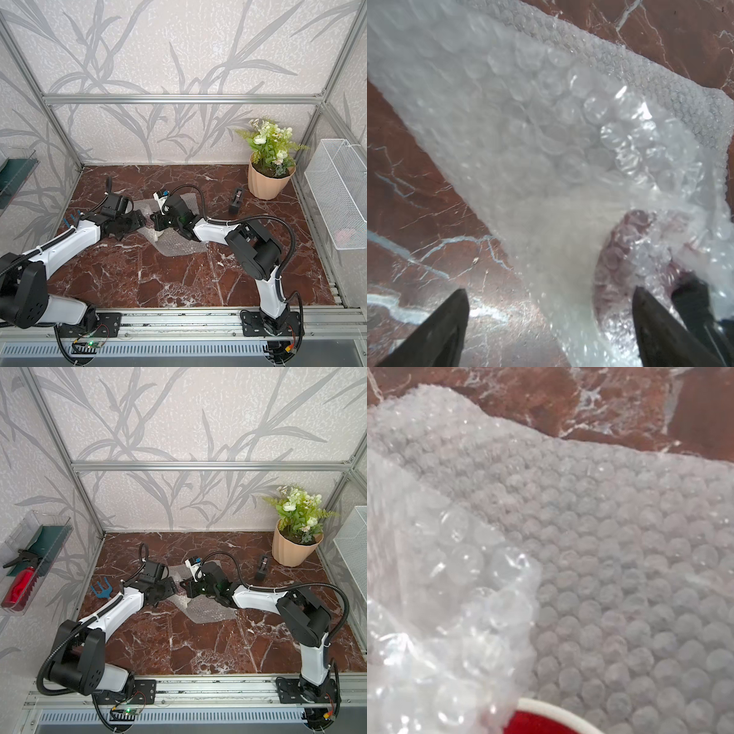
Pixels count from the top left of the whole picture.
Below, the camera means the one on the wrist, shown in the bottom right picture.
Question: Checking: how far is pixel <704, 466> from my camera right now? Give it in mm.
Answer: About 239 millimetres.

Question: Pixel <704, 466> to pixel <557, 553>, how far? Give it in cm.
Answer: About 7.2 centimetres.

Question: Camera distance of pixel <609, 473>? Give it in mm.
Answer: About 253 millimetres.

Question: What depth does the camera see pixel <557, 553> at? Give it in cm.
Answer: About 24.0 centimetres.

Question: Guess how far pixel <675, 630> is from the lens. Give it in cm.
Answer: About 20.7 centimetres.

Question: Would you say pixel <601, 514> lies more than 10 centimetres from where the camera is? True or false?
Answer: True.

